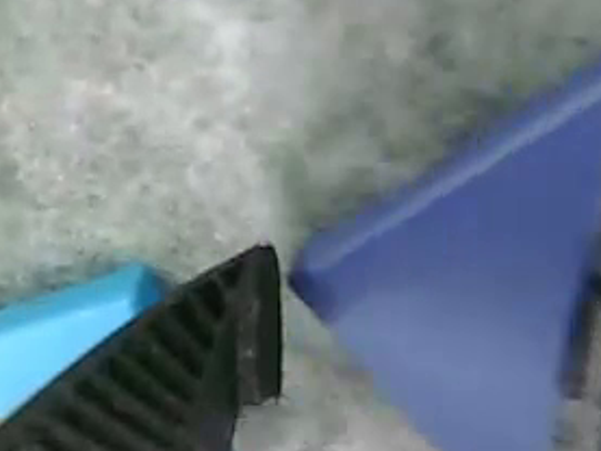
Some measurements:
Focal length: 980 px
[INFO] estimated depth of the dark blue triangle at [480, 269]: 11.3 centimetres
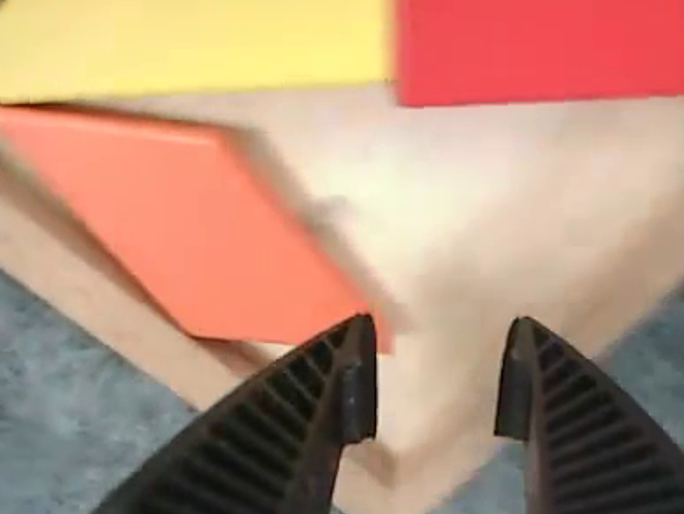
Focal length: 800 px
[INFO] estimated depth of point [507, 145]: 13.6 centimetres
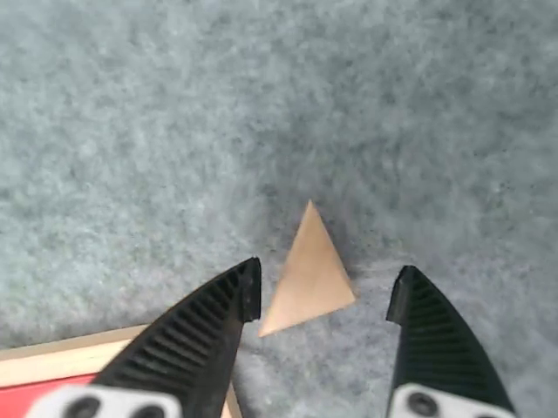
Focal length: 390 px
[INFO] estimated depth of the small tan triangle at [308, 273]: 12.4 centimetres
